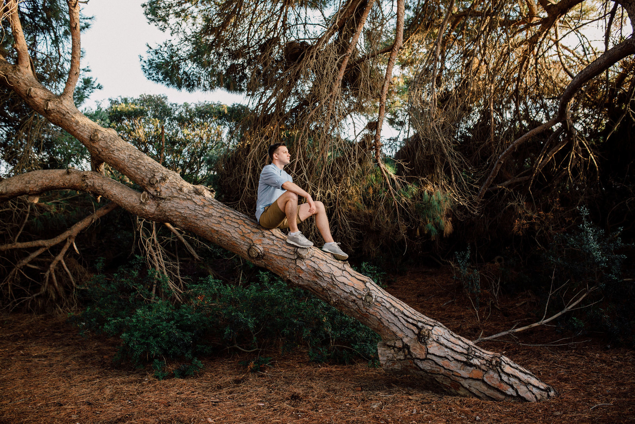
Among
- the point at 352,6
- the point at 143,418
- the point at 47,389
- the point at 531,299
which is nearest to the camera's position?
the point at 143,418

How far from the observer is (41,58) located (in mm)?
6027

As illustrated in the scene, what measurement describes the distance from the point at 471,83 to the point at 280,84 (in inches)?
114

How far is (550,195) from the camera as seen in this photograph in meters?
6.14

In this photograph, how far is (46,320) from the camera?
260 inches

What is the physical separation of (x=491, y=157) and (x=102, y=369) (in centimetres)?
608

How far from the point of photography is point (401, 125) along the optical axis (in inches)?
232

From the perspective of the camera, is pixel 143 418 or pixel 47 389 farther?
pixel 47 389

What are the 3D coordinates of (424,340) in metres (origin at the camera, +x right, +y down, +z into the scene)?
(0.99, 1.18, 3.59)

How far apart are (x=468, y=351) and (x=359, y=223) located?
2.63 metres

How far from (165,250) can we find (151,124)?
8.63 ft

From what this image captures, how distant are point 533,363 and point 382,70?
13.6ft

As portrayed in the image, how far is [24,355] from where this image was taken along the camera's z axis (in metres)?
5.00

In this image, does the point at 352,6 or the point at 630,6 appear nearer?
the point at 630,6

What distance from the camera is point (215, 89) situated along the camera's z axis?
6.29 meters

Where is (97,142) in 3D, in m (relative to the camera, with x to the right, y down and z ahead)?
(-2.49, -0.78, 4.39)

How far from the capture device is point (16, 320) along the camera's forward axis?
6.57 meters

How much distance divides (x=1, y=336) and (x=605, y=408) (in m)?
7.48

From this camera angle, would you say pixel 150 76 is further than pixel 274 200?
Yes

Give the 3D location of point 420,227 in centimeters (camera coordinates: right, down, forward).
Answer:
(165, 25, 621)

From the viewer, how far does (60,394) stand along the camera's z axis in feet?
12.0

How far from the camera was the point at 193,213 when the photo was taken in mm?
3979

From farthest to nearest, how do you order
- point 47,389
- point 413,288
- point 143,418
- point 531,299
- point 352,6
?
1. point 413,288
2. point 531,299
3. point 352,6
4. point 47,389
5. point 143,418
